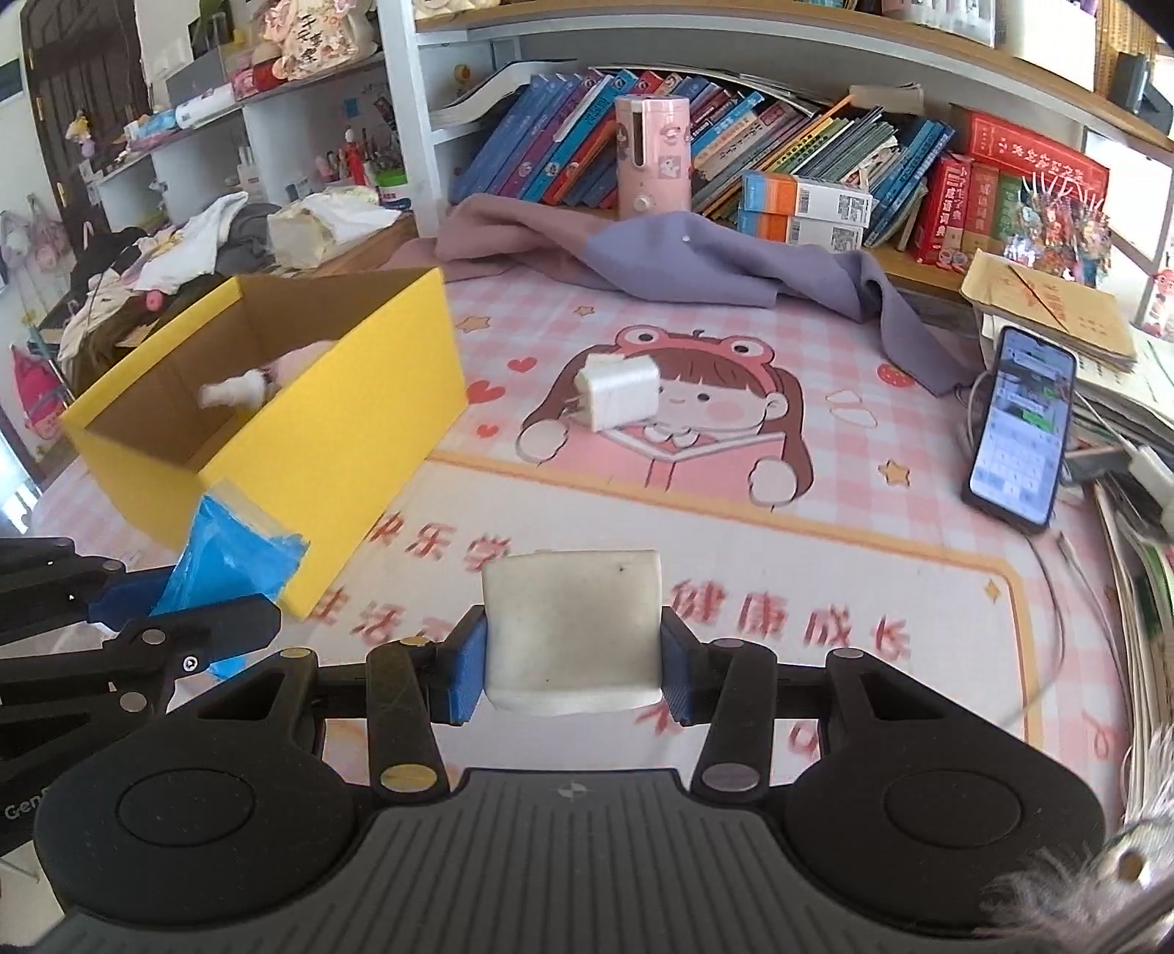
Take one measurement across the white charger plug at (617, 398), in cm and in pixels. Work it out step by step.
True span: about 5.2 cm
Edge pixels: (616, 354), (619, 427)
Span in the image = sqrt((619 - 616)^2 + (427 - 354)^2) = 73 px
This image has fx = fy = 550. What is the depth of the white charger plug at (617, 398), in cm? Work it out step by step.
Distance = focal length * true span / span in the image = 550 * 5.2 / 73 = 39.2 cm
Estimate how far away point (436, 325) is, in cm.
35.7
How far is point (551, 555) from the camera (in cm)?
13.9
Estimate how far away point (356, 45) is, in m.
0.512
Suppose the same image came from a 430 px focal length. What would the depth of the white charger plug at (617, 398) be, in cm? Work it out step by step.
Distance = focal length * true span / span in the image = 430 * 5.2 / 73 = 30.6 cm
